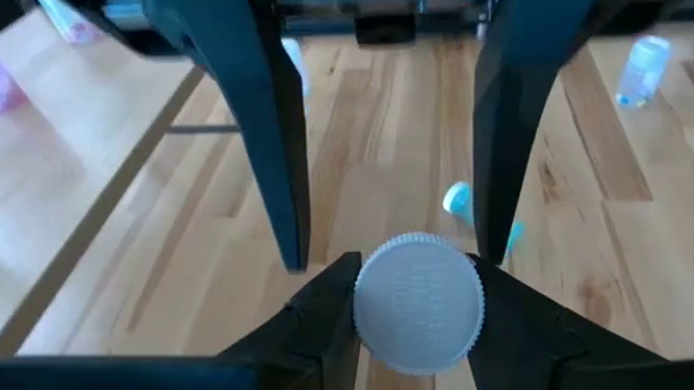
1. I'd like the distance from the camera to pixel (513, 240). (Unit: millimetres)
About 325 millimetres from the camera.
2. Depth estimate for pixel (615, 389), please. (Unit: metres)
Roughly 0.047 metres.
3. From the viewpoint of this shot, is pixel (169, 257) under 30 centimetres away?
no
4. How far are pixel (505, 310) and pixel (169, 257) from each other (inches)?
Somewhere around 13.7 inches.
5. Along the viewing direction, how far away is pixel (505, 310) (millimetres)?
Its depth is about 74 millimetres.
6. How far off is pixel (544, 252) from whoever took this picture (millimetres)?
The camera is 317 millimetres from pixel (544, 252).
